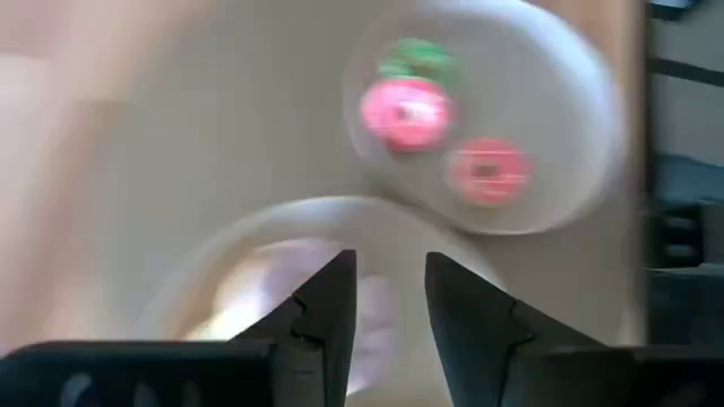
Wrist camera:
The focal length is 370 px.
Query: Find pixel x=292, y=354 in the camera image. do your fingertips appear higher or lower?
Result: higher
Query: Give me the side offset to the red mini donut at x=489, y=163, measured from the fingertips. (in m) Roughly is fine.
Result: right 0.07 meters
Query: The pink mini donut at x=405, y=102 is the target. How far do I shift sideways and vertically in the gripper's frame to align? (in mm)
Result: right 17 millimeters; up 38 millimeters
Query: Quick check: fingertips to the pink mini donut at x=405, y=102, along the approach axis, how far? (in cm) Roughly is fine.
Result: 16 centimeters
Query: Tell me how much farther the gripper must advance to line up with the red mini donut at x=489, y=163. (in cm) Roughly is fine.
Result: 15 centimeters
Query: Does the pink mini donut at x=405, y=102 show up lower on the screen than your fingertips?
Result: no
